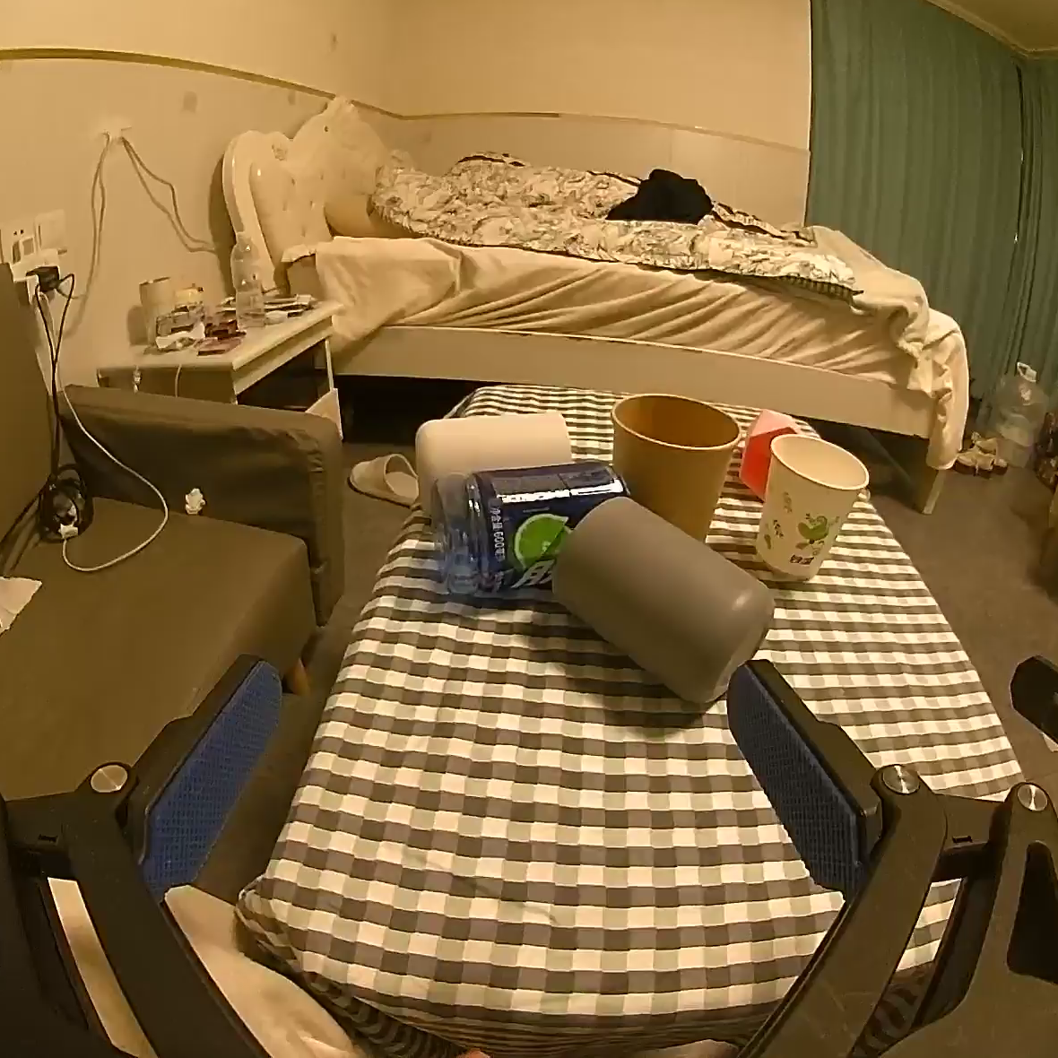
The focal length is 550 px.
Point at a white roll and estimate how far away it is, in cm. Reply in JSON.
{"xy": [492, 445], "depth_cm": 35.6}
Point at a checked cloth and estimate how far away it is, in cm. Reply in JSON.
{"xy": [613, 790], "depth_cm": 21.7}
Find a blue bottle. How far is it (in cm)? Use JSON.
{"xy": [515, 534], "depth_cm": 29.5}
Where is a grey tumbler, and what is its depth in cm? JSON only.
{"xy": [663, 602], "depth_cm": 24.3}
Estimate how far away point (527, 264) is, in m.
1.27
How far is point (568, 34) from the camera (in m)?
1.96
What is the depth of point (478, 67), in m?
2.12
